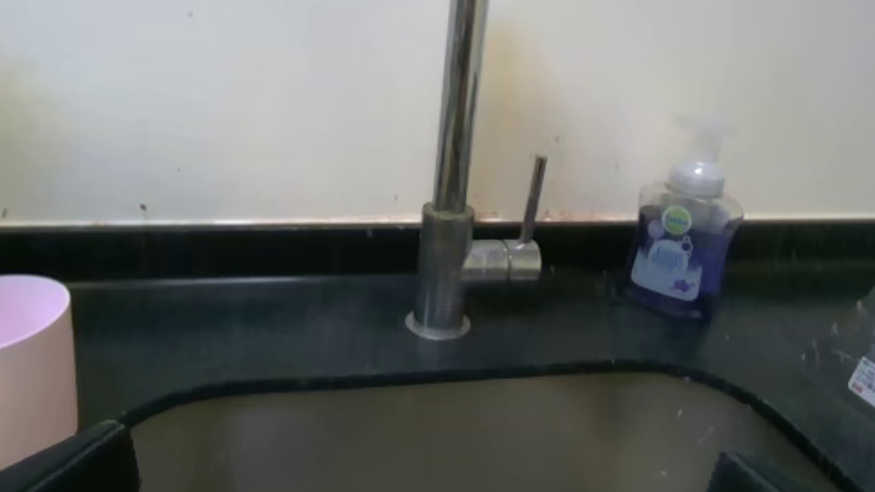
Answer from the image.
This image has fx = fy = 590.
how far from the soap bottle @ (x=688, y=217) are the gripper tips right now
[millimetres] 435 millimetres
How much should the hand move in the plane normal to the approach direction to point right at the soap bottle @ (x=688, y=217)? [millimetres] Right: 207 millimetres, down: 119 millimetres
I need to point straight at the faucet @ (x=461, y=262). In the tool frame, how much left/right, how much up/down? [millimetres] Right: 23 millimetres, down: 126 millimetres
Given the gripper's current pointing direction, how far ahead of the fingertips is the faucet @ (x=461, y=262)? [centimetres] 29.8 centimetres
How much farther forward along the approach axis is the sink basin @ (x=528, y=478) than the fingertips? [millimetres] 230 millimetres
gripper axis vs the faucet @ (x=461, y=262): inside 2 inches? Nope
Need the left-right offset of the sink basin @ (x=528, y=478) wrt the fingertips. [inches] Right: 2.9 inches
